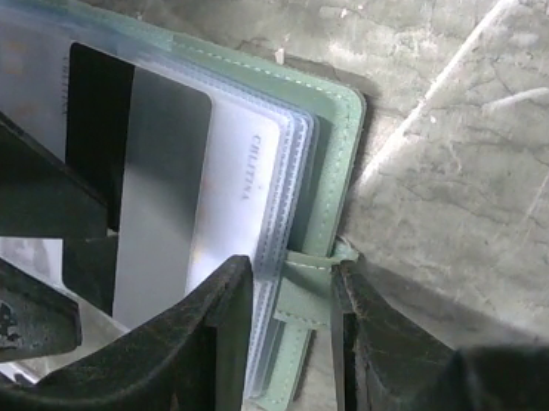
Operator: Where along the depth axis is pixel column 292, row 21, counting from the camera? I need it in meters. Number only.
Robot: 0.146
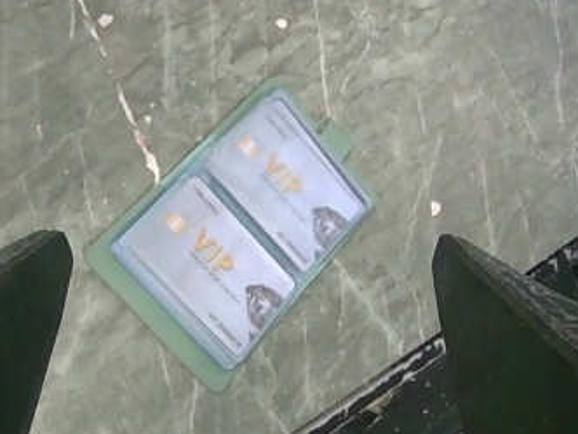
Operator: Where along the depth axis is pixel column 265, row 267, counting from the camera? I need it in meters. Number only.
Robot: 0.385
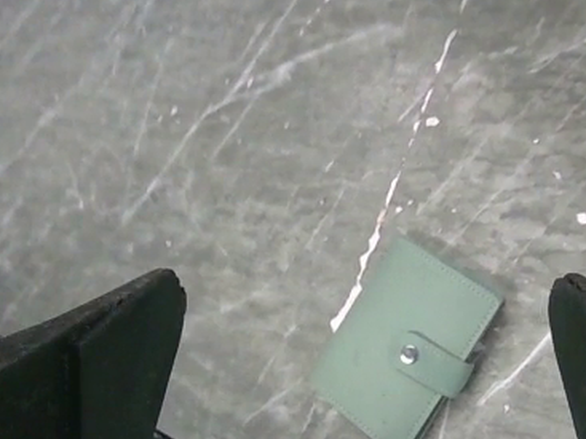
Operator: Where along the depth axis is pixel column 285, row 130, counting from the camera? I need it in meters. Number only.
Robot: 0.443
